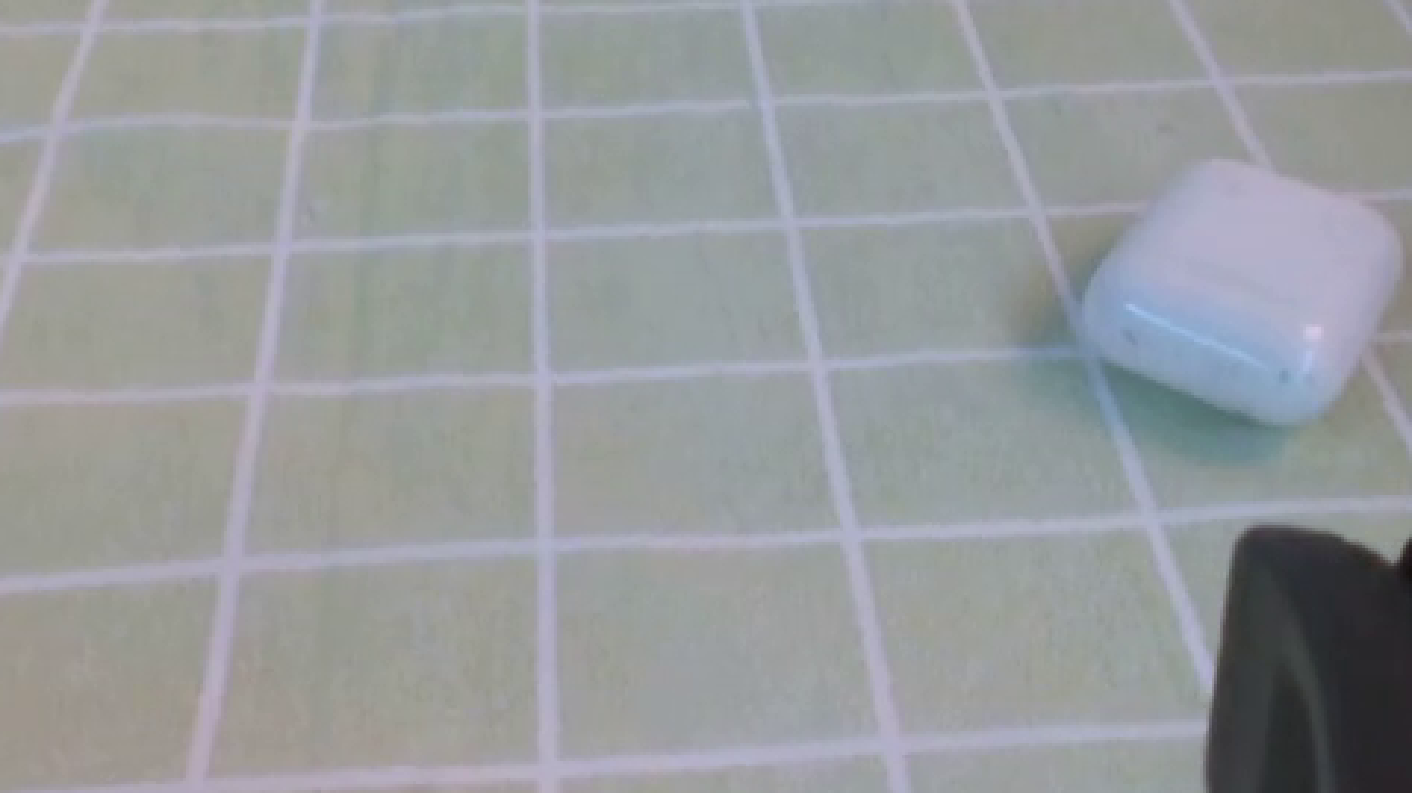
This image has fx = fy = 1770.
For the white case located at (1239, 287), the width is 4.3 centimetres.
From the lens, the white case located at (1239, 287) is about 29.7 centimetres away.
